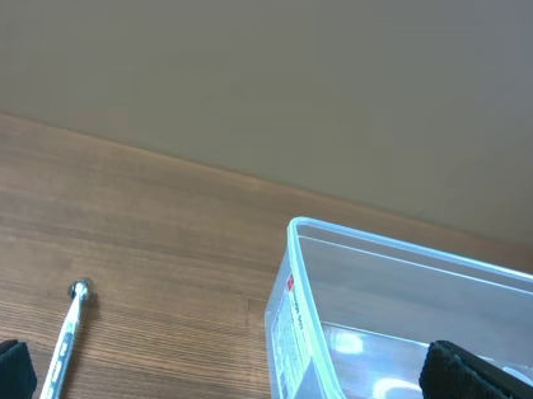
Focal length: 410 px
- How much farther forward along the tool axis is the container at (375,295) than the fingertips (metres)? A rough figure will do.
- 0.23 metres
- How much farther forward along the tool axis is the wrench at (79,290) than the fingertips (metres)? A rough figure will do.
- 0.18 metres
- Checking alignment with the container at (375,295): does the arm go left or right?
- Right
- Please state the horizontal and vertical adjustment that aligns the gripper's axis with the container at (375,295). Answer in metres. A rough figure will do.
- Right 0.13 metres, down 0.16 metres
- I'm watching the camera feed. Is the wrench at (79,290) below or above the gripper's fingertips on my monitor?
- Above
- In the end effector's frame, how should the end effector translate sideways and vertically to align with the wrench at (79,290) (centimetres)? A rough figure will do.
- Left 11 centimetres, down 12 centimetres
